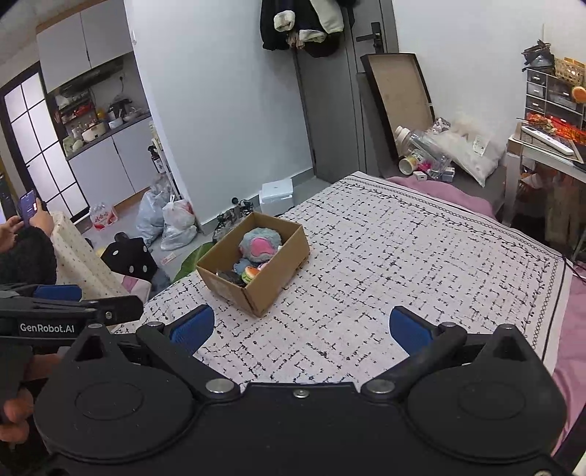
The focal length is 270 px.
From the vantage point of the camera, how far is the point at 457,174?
838 mm

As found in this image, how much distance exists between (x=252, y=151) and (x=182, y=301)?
123.0 centimetres

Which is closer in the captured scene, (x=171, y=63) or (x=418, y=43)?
(x=418, y=43)

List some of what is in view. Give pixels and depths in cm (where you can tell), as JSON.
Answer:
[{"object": "phone", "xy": [29, 207]}, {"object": "pink sheet", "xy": [571, 329]}, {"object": "plush", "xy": [259, 244], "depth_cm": 58.8}]

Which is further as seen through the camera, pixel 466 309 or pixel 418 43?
pixel 418 43

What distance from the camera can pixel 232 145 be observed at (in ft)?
4.91

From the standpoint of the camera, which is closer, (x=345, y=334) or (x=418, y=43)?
(x=345, y=334)

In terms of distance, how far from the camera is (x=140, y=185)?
2.25 meters

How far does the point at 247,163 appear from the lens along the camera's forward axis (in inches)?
63.17

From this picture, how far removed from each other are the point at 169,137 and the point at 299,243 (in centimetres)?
112.9

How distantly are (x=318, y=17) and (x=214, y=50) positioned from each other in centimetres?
58.9

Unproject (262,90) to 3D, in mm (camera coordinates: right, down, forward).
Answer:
(-234, -906, 1447)

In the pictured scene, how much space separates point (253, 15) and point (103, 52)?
1.61 meters

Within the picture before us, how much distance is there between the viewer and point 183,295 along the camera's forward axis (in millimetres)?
590

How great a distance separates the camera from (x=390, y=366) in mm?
377

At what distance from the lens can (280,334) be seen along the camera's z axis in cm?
47.9

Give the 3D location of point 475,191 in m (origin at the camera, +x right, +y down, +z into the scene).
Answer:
(0.574, -0.165, 0.755)

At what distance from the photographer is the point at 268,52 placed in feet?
4.39
